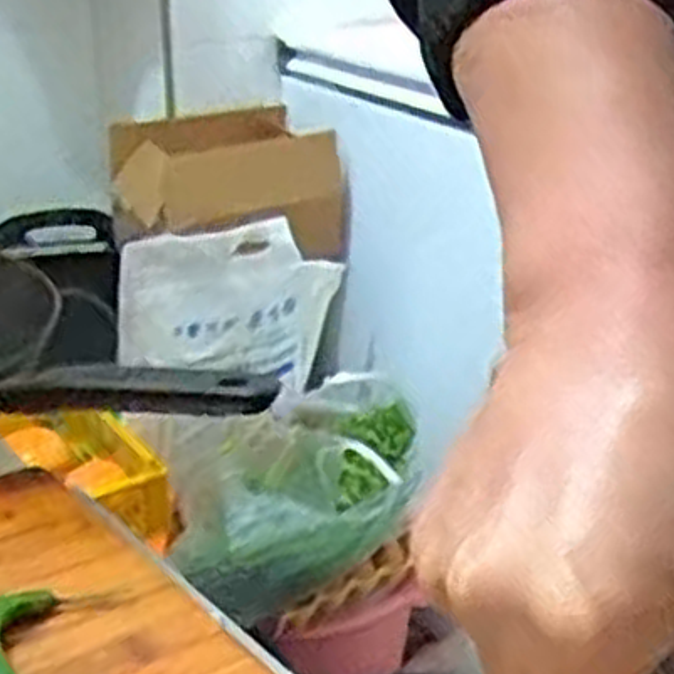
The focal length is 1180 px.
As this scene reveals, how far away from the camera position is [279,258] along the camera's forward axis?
1609 millimetres

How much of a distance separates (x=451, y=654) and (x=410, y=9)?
4.580 feet

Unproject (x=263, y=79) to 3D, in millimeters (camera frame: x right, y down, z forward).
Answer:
(-108, -386, 1846)

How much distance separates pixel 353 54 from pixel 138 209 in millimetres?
512

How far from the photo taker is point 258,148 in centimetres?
170.7

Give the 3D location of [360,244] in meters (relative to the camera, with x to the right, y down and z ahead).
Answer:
(0.036, -0.132, 1.733)

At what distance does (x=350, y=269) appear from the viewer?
1.722 metres

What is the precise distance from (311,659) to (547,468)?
1.325 m

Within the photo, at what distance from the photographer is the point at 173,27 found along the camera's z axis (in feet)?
5.245

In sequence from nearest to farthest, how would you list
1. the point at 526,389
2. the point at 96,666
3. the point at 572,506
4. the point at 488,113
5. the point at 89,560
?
the point at 572,506, the point at 526,389, the point at 488,113, the point at 96,666, the point at 89,560

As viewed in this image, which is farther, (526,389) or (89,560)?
(89,560)

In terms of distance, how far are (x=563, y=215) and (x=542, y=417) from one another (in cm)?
5.1

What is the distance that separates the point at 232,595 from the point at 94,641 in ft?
2.508

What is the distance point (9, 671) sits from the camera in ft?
1.616

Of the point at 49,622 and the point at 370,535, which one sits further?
the point at 370,535

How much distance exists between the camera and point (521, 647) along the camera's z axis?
22.0 cm

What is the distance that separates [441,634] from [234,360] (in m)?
0.519

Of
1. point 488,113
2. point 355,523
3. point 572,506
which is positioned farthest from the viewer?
point 355,523

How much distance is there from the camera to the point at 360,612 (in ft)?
4.960

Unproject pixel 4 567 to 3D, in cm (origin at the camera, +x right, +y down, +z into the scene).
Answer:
(-15.9, 11.1, 58.4)

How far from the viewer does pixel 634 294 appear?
0.831 ft

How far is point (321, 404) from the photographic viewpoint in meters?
1.488

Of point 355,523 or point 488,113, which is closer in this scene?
point 488,113
